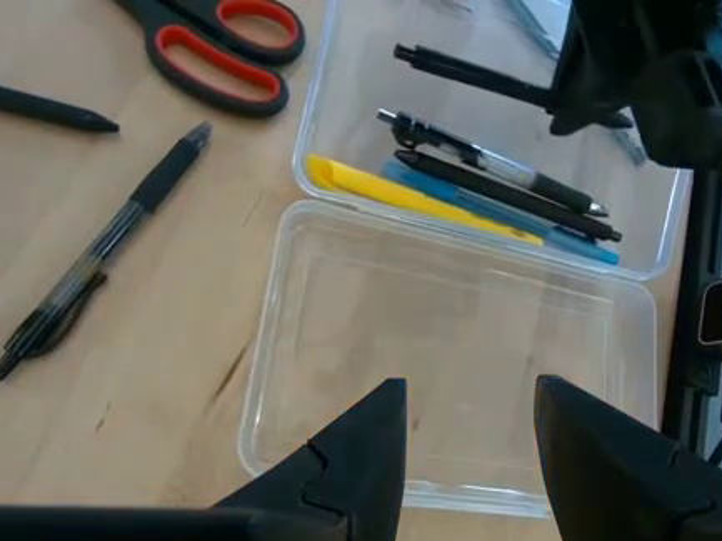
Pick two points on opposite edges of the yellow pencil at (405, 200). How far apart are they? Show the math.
True size ≈ 13.9 cm
Edge pixels: (308, 168), (539, 245)
Size in the image = √((539 - 308)² + (245 - 168)²) = 243 px
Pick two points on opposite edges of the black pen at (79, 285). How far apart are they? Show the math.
True size ≈ 14.1 cm
Edge pixels: (0, 380), (209, 133)
Size in the image = √((209 - 0)² + (380 - 133)²) = 324 px
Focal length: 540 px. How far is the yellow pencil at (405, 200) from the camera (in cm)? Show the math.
Distance from the camera = focal length · true size / size in the image = 540 · 13.9 / 243 = 30.9 cm
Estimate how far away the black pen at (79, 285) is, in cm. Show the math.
Distance from the camera = focal length · true size / size in the image = 540 · 14.1 / 324 = 23.5 cm
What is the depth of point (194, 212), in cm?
25.5
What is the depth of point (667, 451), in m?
0.071
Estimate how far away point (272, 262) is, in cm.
26.1
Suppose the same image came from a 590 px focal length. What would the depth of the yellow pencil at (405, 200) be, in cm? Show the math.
Distance from the camera = focal length · true size / size in the image = 590 · 13.9 / 243 = 33.7 cm
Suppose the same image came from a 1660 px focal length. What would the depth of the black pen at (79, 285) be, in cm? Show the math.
Distance from the camera = focal length · true size / size in the image = 1660 · 14.1 / 324 = 72.2 cm
